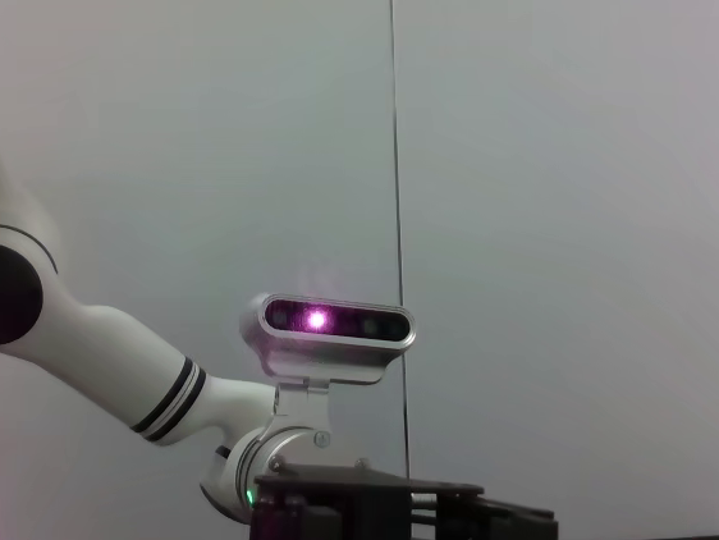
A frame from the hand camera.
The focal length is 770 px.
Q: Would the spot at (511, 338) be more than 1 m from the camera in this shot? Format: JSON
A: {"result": false}
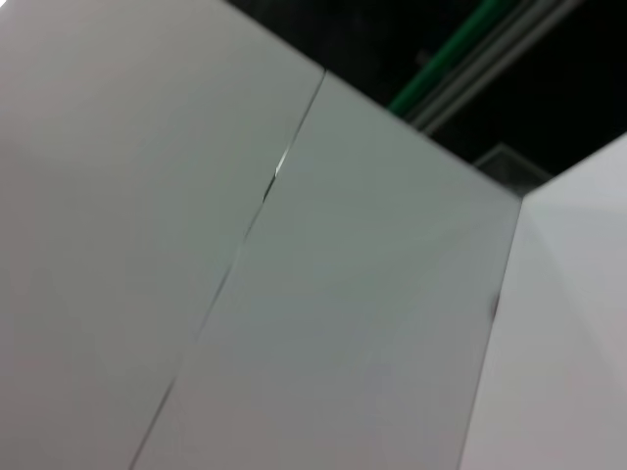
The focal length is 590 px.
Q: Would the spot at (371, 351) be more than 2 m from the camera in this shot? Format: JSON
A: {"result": false}
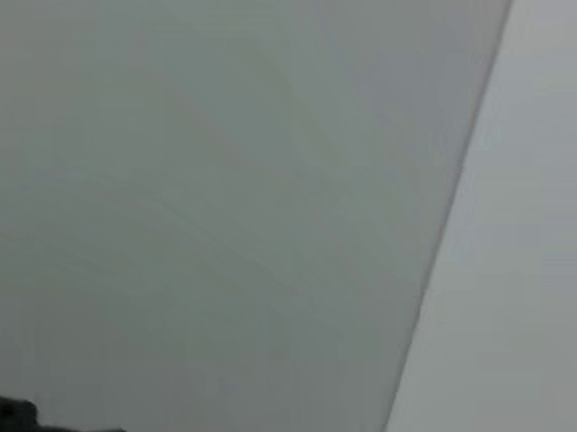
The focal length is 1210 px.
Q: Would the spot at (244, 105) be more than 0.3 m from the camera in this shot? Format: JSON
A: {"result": true}
